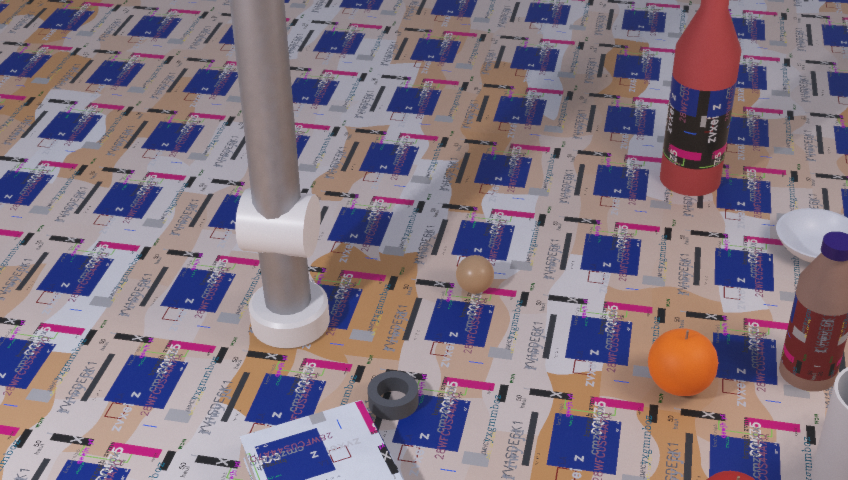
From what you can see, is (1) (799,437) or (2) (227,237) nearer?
(1) (799,437)

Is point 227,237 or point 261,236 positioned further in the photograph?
point 227,237

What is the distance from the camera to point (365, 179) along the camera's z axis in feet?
4.953

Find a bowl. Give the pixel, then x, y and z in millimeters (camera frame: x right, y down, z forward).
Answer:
(808, 230), at (456, -11, 1394)

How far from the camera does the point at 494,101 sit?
1.659 metres

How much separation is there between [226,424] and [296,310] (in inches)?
5.78

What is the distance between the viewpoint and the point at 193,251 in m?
1.396

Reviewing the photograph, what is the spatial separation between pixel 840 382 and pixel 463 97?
2.519 feet

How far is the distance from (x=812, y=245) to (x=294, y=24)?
88.9 centimetres

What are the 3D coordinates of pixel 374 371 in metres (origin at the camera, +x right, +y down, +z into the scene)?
(-0.052, 0.137, 1.227)

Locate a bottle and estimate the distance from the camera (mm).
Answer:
(818, 319), 1136 mm

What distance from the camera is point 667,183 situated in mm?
1477

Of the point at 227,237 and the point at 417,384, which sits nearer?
the point at 417,384

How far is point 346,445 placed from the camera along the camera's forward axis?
1.103 m

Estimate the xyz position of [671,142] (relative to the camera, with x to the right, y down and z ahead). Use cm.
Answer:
(30.4, -12.0, 144.2)

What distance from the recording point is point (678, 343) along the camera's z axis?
3.804ft

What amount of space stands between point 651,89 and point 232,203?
0.623 m

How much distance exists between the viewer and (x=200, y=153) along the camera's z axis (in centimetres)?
156.6

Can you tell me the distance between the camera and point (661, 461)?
1.120 m
